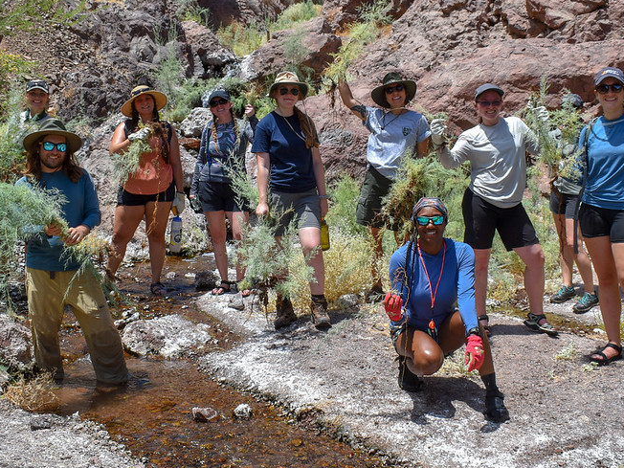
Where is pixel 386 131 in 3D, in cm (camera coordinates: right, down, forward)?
(63, -87, 539)

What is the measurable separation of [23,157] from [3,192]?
7.11 feet

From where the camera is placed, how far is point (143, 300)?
658 centimetres

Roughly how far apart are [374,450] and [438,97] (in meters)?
6.99

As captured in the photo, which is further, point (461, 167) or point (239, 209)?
point (461, 167)

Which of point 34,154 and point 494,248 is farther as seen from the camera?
point 494,248

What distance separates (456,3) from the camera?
11.2 meters

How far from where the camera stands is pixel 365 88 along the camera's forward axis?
10.2m

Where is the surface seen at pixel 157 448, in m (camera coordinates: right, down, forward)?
(-0.88, 1.22, 3.64)

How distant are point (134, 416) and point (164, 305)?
244 cm

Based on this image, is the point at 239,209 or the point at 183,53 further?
the point at 183,53

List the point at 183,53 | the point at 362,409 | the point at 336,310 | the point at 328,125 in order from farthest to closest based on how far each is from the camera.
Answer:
the point at 183,53 > the point at 328,125 > the point at 336,310 > the point at 362,409

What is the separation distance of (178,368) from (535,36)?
26.1 ft

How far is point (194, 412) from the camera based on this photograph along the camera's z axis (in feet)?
13.1

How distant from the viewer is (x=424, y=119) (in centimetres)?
543

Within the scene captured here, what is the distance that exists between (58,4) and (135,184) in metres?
8.92

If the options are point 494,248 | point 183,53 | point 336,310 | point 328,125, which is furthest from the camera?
point 183,53

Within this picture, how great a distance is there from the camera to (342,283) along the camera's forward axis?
5961 mm

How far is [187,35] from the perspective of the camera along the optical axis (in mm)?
14749

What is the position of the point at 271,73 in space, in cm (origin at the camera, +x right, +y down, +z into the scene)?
(-82, -326, 1295)

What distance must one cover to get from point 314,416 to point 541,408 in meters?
1.37

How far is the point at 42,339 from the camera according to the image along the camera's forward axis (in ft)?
14.4

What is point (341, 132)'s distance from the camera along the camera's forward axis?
927 cm
